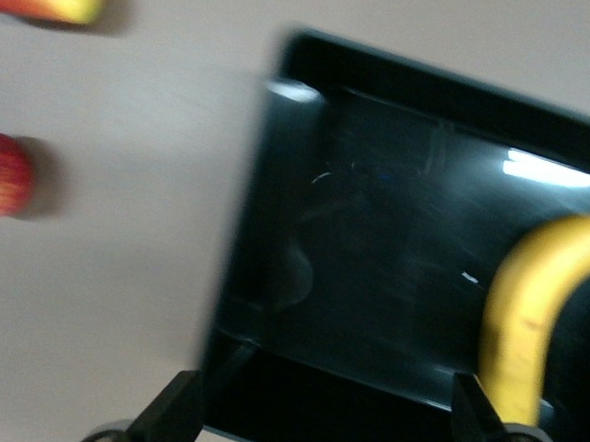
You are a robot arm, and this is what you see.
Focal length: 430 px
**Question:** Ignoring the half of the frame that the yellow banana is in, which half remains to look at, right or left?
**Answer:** Left

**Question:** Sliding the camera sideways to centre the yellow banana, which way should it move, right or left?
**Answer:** Right

